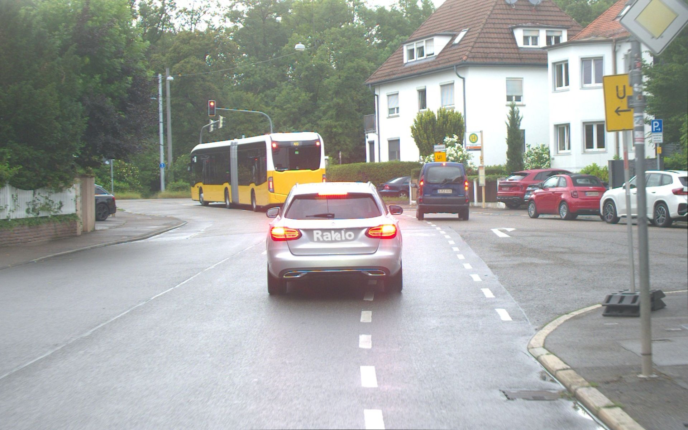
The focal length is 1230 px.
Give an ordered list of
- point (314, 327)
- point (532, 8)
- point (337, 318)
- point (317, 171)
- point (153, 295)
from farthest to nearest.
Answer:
point (532, 8) → point (317, 171) → point (153, 295) → point (337, 318) → point (314, 327)

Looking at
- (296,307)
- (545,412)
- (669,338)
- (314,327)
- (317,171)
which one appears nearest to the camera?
(545,412)

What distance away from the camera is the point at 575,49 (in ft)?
195

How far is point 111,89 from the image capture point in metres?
36.8

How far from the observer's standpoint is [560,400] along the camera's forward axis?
367 inches

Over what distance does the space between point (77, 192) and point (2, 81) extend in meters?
4.84

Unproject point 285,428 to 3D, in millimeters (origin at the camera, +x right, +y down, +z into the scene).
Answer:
(-373, 1419, 8076)

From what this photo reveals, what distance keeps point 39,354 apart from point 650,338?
5.82 m

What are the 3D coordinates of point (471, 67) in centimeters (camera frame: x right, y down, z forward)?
(716, -785, 6778)

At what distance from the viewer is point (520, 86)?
69.1 meters

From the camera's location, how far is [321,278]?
14901 millimetres

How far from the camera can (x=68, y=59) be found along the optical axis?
33271 mm

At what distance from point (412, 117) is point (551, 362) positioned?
215 ft

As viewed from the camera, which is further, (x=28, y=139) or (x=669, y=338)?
(x=28, y=139)

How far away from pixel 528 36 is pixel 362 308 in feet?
185

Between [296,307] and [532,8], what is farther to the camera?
[532,8]

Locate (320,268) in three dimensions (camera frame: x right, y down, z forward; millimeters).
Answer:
(-263, 698, 14838)

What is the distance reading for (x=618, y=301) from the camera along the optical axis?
16.0 m

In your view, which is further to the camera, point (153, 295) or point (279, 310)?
point (153, 295)

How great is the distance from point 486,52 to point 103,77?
35067 millimetres

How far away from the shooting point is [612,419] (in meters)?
8.13

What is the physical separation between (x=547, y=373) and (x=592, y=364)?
0.43 metres

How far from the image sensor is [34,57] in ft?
106
